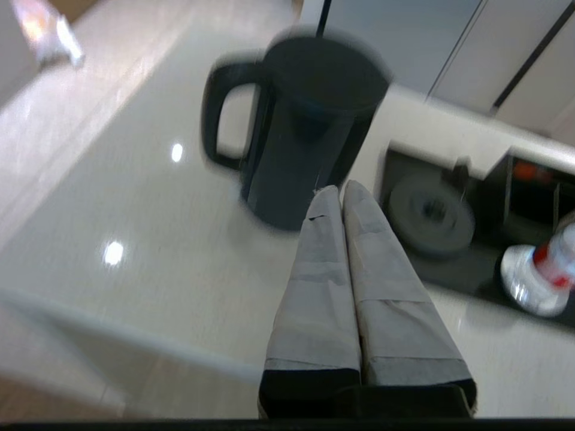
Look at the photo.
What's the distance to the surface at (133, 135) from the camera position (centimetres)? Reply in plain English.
The camera is separated from the surface at (133, 135) by 60.0 centimetres.
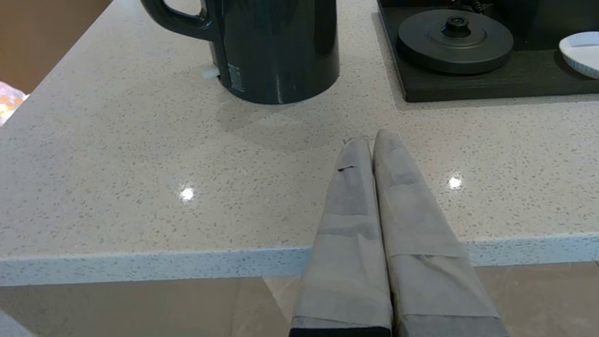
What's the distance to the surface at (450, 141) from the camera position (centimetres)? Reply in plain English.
The camera is separated from the surface at (450, 141) by 38.7 centimetres.
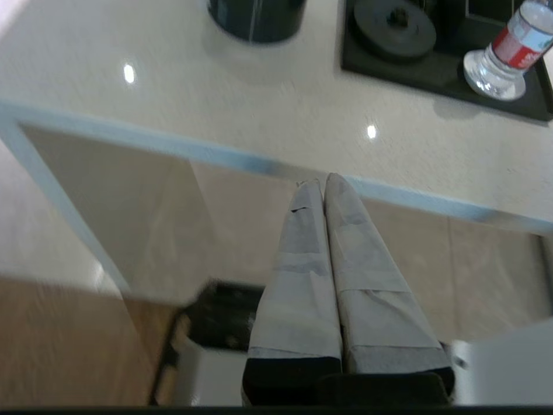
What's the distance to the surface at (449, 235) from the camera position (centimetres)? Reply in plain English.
The camera is separated from the surface at (449, 235) by 148.4 centimetres.
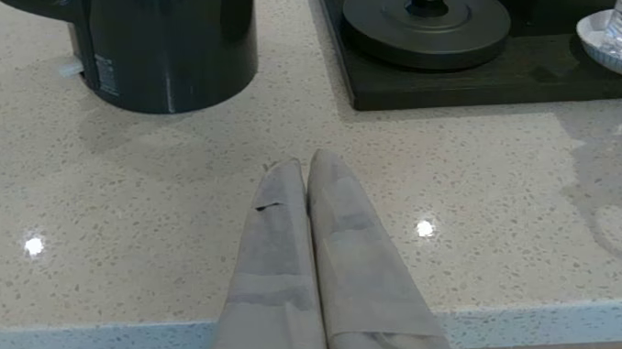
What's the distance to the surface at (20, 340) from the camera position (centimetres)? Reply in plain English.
The camera is separated from the surface at (20, 340) by 30.2 centimetres.
